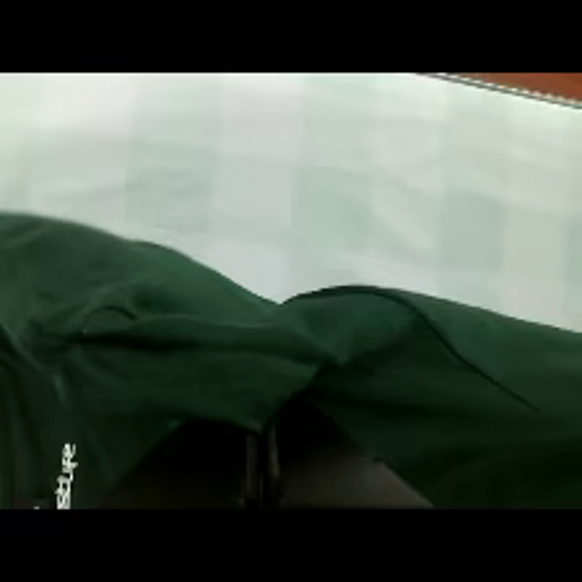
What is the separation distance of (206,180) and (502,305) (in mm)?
168

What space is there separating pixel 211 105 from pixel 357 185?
8.2 cm

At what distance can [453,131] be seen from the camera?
0.329 meters

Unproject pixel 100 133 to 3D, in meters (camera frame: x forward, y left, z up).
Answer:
(0.286, 0.078, 0.077)

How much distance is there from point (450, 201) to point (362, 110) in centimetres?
6.6

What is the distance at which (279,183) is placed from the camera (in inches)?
12.02

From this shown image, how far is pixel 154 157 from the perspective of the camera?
291 mm

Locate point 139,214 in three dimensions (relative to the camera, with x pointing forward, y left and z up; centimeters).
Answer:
(28.8, 6.1, 4.0)

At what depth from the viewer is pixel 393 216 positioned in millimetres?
319

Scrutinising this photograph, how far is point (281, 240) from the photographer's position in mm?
304

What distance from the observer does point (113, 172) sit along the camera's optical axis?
0.939ft

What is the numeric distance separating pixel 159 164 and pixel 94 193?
0.107ft

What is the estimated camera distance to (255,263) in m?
0.300

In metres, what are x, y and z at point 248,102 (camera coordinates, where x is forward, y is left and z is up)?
(0.304, 0.011, 0.097)

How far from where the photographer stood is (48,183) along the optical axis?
0.916 ft

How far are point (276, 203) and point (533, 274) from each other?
147 millimetres

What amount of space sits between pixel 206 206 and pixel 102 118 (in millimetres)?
62

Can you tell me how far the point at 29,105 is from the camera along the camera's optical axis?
279 millimetres
